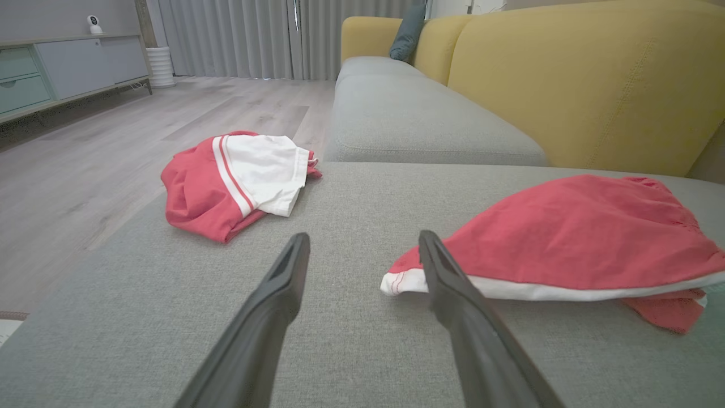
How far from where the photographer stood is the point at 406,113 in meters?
0.766

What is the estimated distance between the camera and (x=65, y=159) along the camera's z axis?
1295 mm

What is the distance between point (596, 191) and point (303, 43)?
12.432 ft

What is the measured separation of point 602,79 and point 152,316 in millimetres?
867

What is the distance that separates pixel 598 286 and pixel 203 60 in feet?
14.027

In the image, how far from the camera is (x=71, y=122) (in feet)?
5.788

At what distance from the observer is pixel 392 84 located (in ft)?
3.827

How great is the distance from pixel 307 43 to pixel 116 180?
9.581 ft

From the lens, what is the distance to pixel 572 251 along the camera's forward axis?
215mm

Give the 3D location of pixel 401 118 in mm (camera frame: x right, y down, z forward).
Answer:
(104, -258, 730)

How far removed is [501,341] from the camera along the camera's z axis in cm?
6.1

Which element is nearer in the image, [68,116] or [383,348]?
[383,348]

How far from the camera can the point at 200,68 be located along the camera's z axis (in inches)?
133.02

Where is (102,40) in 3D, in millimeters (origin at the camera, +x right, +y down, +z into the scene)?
(-1893, -1283, 1895)

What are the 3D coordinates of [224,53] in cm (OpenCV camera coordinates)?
(-167.9, -198.5, 330.3)

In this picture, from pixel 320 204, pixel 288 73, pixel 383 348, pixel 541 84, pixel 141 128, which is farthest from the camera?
pixel 288 73

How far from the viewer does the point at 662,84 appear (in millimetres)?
515

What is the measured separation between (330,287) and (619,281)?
0.730ft

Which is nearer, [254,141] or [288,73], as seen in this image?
[254,141]

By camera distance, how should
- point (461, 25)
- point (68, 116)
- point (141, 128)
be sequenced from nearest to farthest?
point (461, 25), point (141, 128), point (68, 116)

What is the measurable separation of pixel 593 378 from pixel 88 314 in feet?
1.263

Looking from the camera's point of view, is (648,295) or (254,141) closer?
(648,295)

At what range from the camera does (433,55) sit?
1.760m
